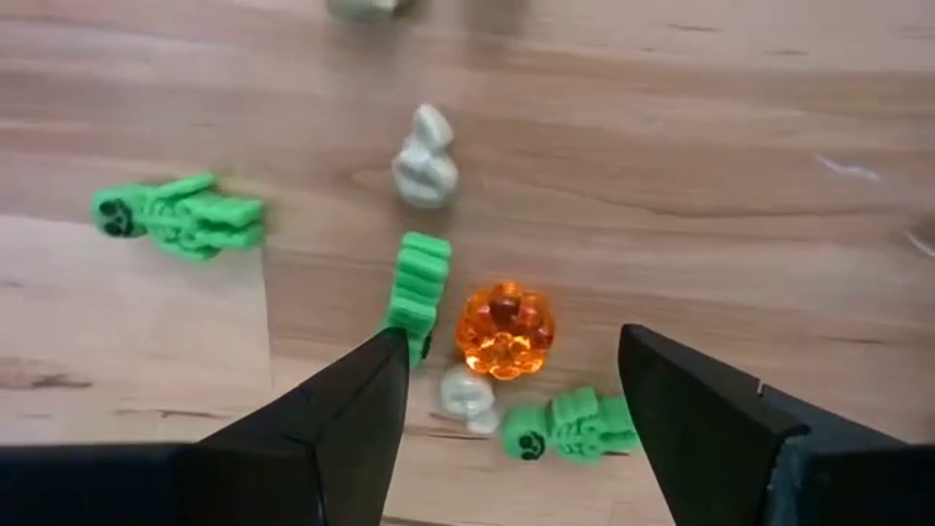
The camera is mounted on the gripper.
What depth does the camera see the orange pumpkin trinket @ (x=503, y=329) at in millimetres?

Approximately 107mm.

What translation, sideways and vertical only, points the jaws at the orange pumpkin trinket @ (x=503, y=329) in millimetres?

4mm left, 4mm up.

